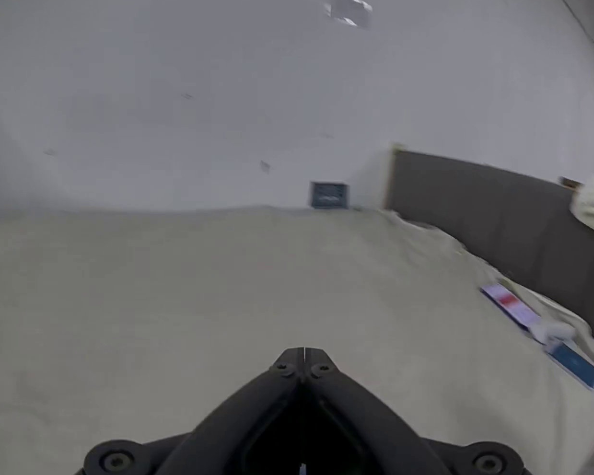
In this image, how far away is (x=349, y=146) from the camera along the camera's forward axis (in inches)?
47.58

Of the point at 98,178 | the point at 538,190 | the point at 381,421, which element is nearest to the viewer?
the point at 381,421

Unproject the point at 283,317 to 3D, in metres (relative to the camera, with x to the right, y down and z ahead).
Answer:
(-0.024, 0.142, 0.473)

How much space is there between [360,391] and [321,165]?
119.4cm

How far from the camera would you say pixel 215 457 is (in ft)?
0.16

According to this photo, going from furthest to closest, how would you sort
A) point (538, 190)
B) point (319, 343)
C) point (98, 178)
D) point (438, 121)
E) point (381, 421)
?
point (438, 121) > point (98, 178) > point (538, 190) > point (319, 343) > point (381, 421)

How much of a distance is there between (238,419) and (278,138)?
115.1cm

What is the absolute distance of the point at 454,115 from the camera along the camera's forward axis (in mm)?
1299

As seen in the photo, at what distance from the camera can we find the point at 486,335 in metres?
0.43

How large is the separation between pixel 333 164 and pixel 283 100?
0.37 metres

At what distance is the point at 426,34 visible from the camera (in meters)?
1.08

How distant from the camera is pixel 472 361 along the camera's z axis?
1.214ft

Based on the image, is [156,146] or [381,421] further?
[156,146]

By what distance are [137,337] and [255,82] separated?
1.02 m

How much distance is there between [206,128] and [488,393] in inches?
46.75

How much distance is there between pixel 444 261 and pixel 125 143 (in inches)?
48.90

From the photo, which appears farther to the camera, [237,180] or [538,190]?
[237,180]

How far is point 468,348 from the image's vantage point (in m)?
0.40

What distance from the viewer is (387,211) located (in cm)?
122.7

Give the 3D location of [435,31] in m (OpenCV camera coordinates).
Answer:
(0.760, -1.142, 1.086)

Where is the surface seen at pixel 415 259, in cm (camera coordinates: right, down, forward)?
(33.7, 6.4, 72.6)

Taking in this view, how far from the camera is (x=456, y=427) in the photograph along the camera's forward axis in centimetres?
26.0

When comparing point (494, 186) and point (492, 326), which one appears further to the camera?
point (494, 186)
